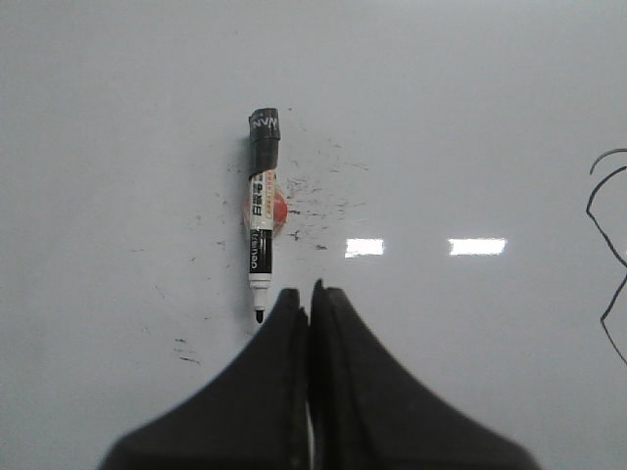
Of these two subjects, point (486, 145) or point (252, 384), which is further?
point (486, 145)

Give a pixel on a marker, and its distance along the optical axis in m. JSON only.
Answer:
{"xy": [262, 210], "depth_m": 0.307}

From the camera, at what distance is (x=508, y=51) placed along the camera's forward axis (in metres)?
0.351

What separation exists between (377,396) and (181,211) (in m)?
0.282

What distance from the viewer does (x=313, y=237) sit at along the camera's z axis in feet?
1.089

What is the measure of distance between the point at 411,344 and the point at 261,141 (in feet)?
0.554

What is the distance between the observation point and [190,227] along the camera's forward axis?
0.332 metres

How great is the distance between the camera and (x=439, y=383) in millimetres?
323

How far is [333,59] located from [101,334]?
24.9 cm

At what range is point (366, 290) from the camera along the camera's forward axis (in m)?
0.328

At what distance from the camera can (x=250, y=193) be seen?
0.311 metres

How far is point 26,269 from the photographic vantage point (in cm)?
32.7

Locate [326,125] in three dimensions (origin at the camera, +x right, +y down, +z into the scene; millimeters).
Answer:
(9, -62, 342)

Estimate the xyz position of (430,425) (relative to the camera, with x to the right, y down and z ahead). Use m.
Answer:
(0.015, 0.027, 0.063)

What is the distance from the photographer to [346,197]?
336mm

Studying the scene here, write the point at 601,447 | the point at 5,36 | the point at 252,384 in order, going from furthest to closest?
1. the point at 5,36
2. the point at 601,447
3. the point at 252,384

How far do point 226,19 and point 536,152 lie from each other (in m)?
0.241

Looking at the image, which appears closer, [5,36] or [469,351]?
[469,351]
